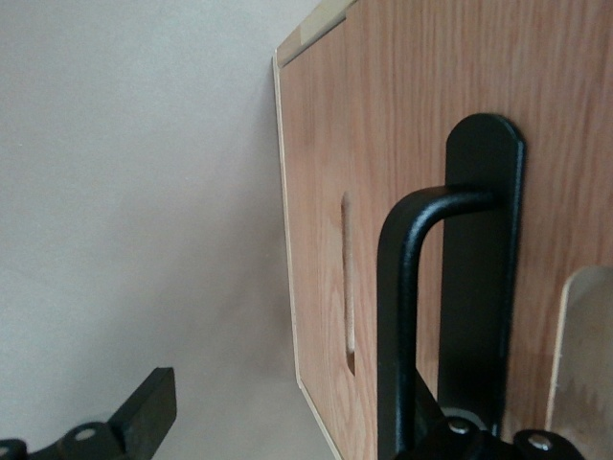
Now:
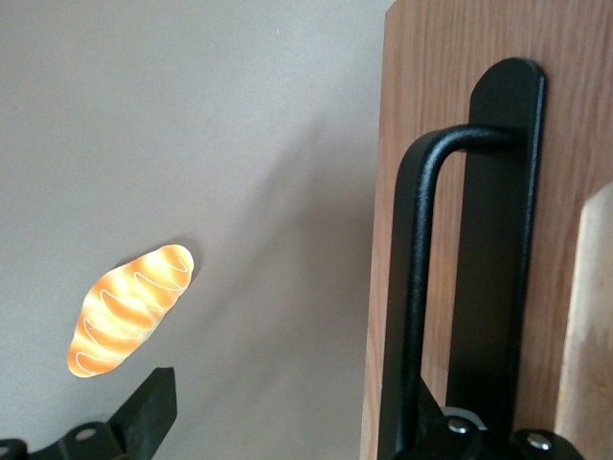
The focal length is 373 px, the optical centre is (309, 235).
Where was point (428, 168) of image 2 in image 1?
moved
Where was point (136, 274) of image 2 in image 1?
out of view
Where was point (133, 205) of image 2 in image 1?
out of view
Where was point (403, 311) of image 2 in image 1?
on the gripper
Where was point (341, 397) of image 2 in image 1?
hidden
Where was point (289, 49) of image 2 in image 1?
out of view
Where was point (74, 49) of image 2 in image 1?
out of view
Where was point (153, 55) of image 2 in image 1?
out of view
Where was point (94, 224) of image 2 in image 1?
out of view
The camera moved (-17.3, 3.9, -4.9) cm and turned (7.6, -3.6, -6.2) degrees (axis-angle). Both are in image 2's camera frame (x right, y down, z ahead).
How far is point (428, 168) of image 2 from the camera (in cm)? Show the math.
Match in image 1: it moved, so can't triangulate
Estimated depth ≈ 10.0 cm
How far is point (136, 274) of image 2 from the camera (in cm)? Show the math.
Match in image 1: out of view, so can't triangulate
Estimated depth ≈ 31.1 cm
